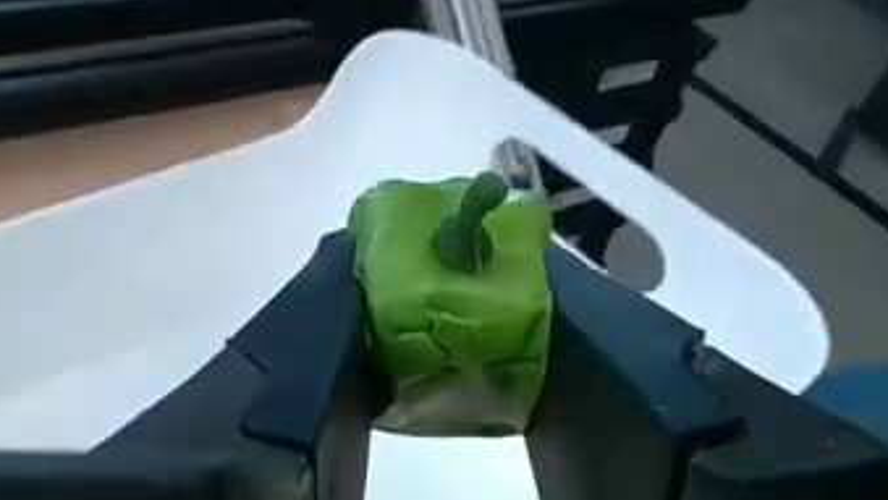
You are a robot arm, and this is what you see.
<question>what length is the green pepper
Use cm. Answer in a sentence.</question>
<answer>The length of the green pepper is about 2.8 centimeters.</answer>
<question>Is the green pepper small enough across to fit a 3.6 centimeters opening? Write 1 for yes and 0 for no.</question>
<answer>1</answer>
<question>What's the depth of the green pepper in this frame? Use cm. Answer in a sentence.</question>
<answer>The range from the camera to the green pepper is 9.1 centimeters.</answer>
